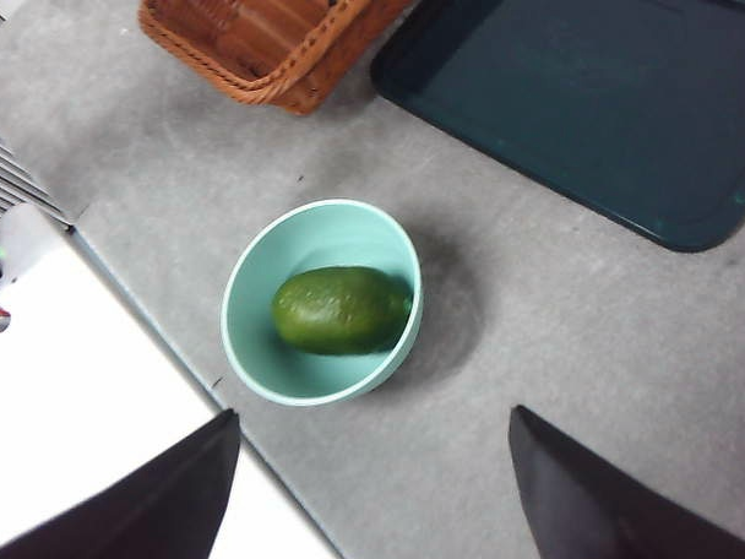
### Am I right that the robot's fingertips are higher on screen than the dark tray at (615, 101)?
No.

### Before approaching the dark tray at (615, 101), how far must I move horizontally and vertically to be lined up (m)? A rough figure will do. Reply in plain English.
0.15m to the right and 0.06m up in the tool frame.

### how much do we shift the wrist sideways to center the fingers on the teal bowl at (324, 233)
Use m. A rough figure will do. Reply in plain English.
Estimate: 0.03m to the left.

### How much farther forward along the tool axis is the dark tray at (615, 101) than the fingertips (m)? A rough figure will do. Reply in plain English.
About 0.25m along the axis.

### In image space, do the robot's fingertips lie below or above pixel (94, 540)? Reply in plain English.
The robot's fingertips appear above pixel (94, 540) in the frame.

